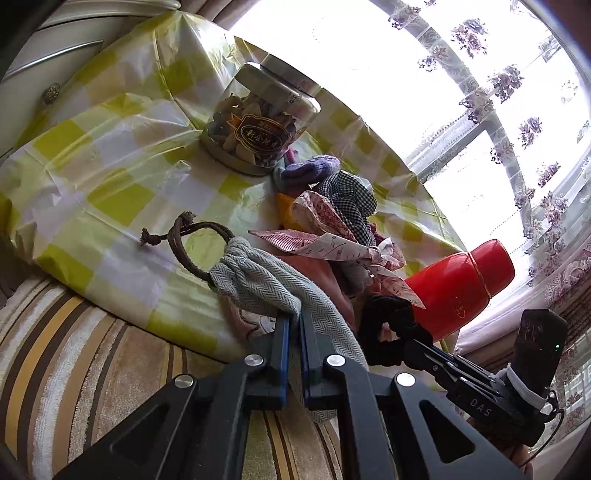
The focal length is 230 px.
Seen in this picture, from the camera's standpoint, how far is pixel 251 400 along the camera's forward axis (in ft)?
0.216

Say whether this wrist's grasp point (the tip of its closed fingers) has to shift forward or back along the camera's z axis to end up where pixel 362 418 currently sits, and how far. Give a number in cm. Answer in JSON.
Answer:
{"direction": "back", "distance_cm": 8.1}

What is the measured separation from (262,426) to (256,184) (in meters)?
0.299

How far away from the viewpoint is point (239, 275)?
114 mm

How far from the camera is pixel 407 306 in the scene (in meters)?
0.204

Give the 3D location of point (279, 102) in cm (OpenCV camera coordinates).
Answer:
(-1.5, -18.7, 23.3)

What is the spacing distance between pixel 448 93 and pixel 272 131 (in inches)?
24.57

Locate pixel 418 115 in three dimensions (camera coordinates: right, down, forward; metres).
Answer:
(0.396, -0.435, 0.529)

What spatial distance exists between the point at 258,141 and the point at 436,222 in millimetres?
581

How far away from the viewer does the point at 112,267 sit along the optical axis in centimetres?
13.7

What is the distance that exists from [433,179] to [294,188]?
2.290 feet

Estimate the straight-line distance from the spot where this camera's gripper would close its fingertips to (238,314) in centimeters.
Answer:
7.0

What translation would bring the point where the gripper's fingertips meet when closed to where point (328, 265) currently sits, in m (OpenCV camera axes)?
(0.038, -0.024, 0.099)

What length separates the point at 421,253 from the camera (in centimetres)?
54.3

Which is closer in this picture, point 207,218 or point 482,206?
point 207,218

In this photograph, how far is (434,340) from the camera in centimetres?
32.2

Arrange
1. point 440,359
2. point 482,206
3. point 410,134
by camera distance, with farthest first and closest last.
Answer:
point 482,206, point 410,134, point 440,359

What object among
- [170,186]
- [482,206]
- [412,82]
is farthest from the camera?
[482,206]

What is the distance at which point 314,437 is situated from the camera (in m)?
0.125

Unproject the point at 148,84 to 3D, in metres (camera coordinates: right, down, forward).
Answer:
(-0.209, -0.251, 0.212)

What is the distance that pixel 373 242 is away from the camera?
26.9cm

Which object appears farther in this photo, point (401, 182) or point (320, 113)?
point (401, 182)

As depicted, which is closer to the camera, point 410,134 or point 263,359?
point 263,359

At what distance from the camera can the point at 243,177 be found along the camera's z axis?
12.32 inches

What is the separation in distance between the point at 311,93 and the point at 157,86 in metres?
0.234

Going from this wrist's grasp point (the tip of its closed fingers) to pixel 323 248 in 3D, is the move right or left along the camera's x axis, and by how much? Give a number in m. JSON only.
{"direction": "right", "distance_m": 0.029}

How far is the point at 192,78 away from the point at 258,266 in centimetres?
36.1
